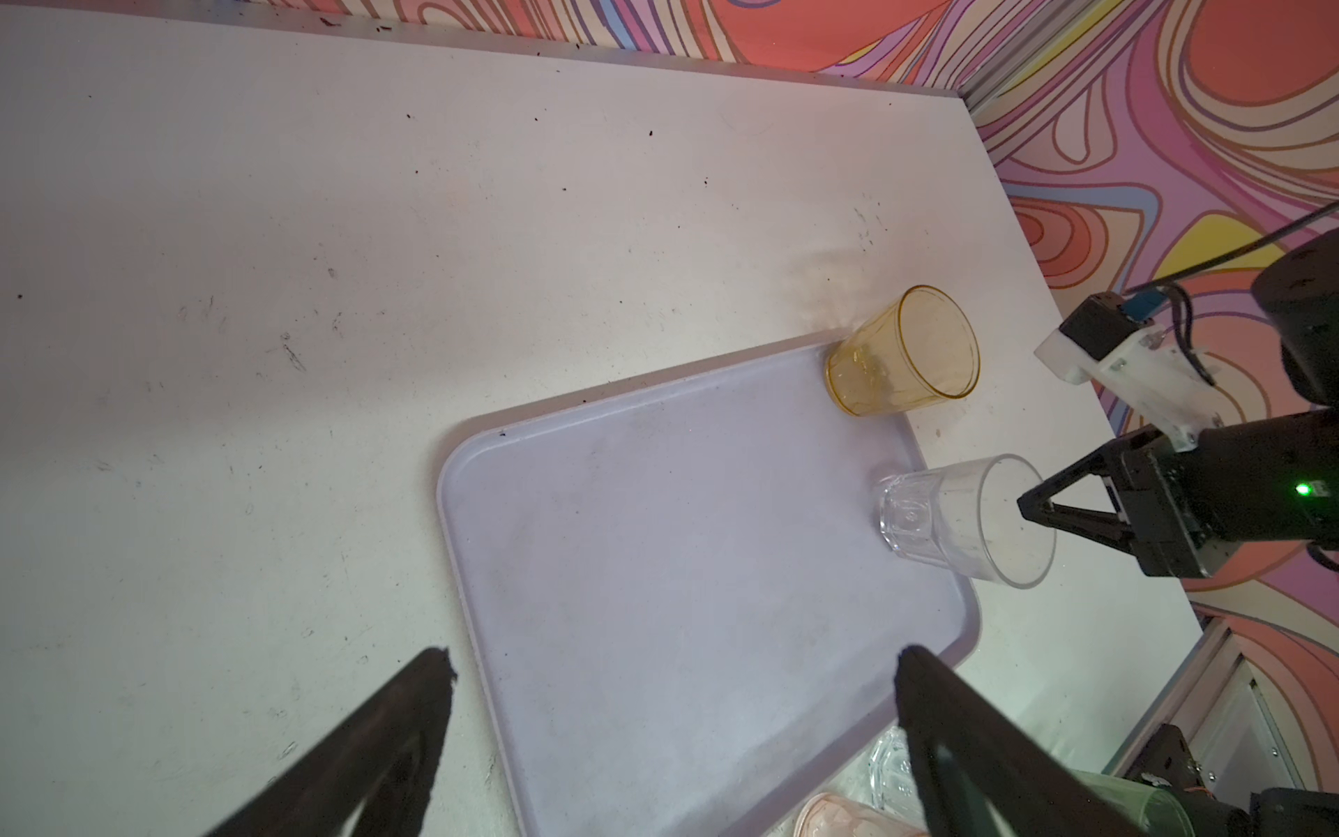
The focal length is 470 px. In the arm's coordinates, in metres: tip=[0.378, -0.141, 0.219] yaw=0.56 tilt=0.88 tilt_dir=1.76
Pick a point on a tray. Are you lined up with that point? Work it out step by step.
Tray: at (694, 608)
Where the gripper would land if lowered straight down: (528, 619)
Error right in the image ~ 0.108 m
Error up in the image ~ 0.003 m
Image right, in the arm's axes = (cos(yaw), sin(yaw)) = (cos(0.56), sin(0.56)) = (0.847, 0.531)
Image up, in the arm's axes = (-sin(yaw), cos(yaw)) = (-0.531, 0.847)
Move = error right * image right + error up * image up = 0.108 * (0.847, 0.531) + 0.003 * (-0.531, 0.847) = (0.090, 0.060) m
New position = tip + move = (0.378, -0.141) + (0.090, 0.060) = (0.468, -0.081) m
Distance to move = sqrt(0.090**2 + 0.060**2) = 0.108 m
Lined up (within 0.02 m)? 0.108 >= 0.02, so no
